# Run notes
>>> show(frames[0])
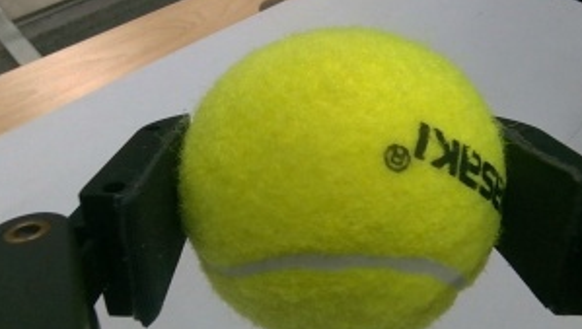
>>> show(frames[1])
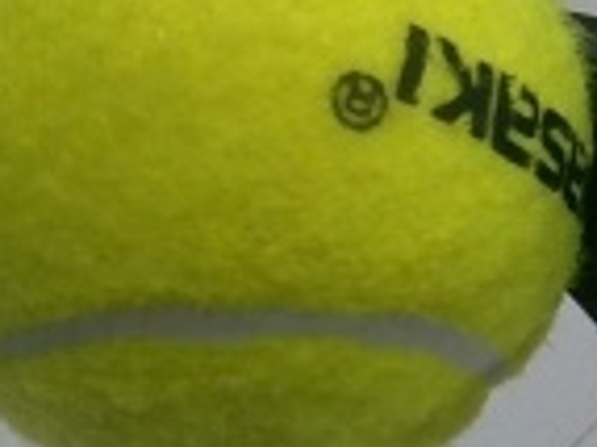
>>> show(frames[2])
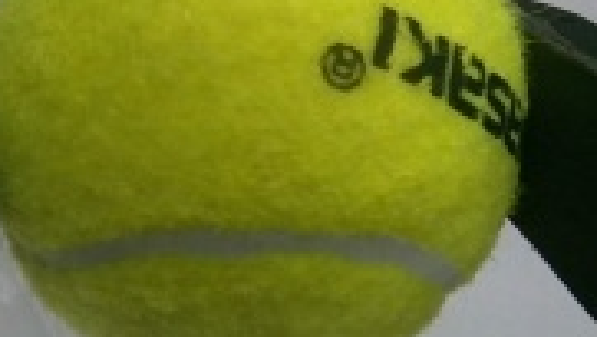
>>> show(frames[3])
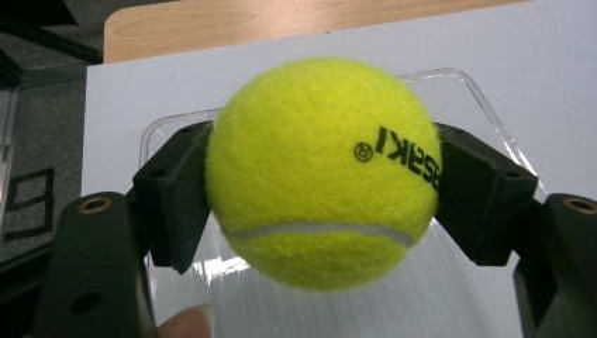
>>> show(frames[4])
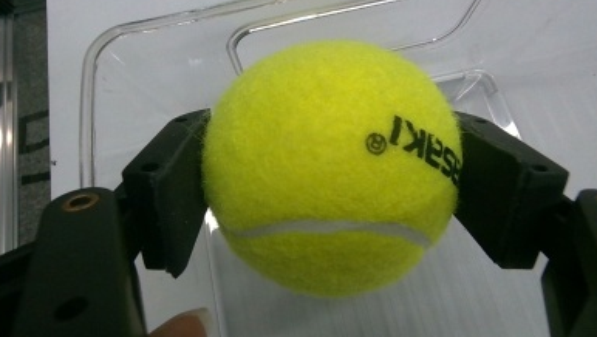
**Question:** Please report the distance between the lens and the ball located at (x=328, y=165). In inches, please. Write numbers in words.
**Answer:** three inches

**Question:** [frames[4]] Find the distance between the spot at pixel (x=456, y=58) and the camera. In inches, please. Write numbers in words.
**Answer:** six inches

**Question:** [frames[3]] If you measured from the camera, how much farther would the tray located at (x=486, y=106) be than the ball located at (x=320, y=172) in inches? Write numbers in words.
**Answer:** six inches

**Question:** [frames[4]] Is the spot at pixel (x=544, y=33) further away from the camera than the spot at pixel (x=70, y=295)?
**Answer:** yes

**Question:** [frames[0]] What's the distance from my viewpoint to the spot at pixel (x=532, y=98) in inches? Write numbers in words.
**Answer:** fourteen inches

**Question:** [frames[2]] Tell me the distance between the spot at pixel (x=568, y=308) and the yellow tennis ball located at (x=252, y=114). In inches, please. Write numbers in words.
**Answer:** ten inches

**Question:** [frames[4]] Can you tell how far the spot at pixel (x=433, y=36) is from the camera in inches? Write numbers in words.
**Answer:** seven inches

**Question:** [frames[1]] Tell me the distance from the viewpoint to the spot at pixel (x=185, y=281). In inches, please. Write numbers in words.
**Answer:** three inches

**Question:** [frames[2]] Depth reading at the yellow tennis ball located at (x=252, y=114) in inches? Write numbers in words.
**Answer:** three inches

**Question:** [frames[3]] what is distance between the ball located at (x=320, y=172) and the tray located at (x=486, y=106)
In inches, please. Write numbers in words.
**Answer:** nine inches

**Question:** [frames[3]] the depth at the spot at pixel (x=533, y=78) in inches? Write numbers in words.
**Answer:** ten inches

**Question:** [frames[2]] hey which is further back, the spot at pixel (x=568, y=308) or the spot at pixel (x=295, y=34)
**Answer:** the spot at pixel (x=568, y=308)

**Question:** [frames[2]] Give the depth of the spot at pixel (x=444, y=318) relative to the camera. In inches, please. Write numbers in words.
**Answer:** eleven inches

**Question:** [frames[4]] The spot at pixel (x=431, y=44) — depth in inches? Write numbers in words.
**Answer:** seven inches

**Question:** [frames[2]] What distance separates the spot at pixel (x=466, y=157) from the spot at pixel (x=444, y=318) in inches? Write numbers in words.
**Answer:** eight inches

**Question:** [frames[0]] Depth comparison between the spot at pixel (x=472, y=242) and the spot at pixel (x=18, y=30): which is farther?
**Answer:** the spot at pixel (x=18, y=30)

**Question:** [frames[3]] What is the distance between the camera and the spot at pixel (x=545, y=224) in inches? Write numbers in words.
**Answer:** three inches

